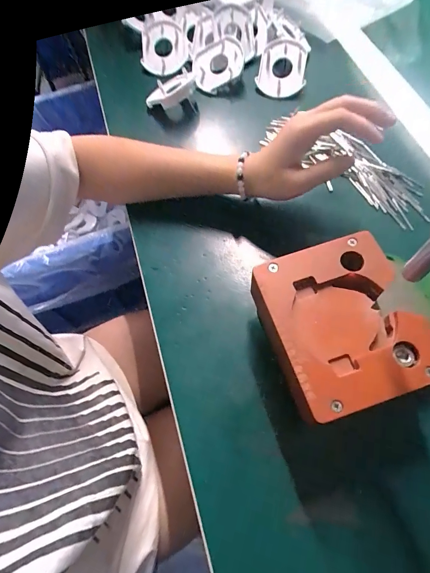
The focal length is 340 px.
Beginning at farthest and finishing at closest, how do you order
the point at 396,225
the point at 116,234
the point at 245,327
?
the point at 116,234
the point at 396,225
the point at 245,327

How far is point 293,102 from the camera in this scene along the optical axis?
1.414 feet

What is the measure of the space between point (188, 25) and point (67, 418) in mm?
537

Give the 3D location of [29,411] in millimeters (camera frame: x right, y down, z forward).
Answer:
(-192, 130, 351)

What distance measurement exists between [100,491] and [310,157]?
40.3 centimetres

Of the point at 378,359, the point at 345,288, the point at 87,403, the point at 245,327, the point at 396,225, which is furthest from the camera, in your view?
the point at 87,403

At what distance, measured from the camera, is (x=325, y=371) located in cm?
22.7

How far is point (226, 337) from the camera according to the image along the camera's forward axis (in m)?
0.31

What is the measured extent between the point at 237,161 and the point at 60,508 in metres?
0.33

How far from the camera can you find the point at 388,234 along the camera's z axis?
354 millimetres

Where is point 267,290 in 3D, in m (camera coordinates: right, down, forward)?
(0.039, 0.003, 0.252)

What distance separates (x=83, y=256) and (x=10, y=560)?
0.42 meters

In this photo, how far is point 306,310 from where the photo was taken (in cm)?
25.1

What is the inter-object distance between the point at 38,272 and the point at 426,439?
54.8cm

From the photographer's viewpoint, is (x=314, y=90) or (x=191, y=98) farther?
(x=314, y=90)

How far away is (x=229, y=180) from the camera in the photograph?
0.33 meters

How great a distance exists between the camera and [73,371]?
43.6 cm

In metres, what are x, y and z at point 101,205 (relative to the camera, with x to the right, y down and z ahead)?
(-0.267, -0.191, 0.795)

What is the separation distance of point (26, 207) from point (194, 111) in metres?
0.23

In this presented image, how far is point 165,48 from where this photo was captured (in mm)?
473

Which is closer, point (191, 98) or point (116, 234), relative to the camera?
point (191, 98)

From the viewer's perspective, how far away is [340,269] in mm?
256
